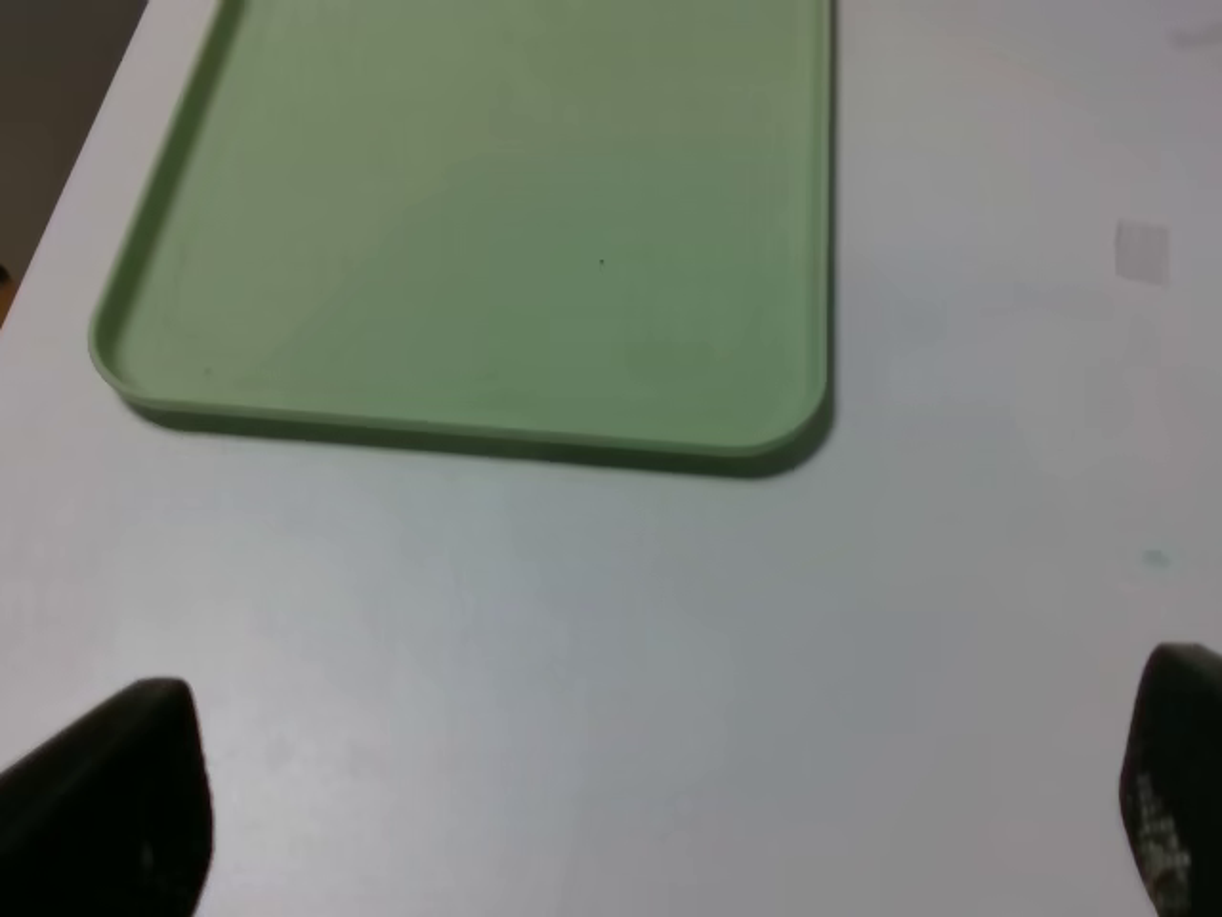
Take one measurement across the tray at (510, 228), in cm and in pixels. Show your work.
Actual span ≈ 26.3 cm
Edges: (132, 228), (826, 236)
Span in pixels = √((826 − 132)² + (236 − 228)²) = 694 px
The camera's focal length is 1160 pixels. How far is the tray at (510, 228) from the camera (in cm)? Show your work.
Depth = focal length × actual span / span in pixels = 1160 × 26.3 / 694 = 44.0 cm
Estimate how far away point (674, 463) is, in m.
0.393
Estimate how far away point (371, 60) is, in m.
0.494
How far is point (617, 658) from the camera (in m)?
0.359
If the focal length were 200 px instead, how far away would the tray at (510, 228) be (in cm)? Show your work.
Depth = focal length × actual span / span in pixels = 200 × 26.3 / 694 = 7.6 cm
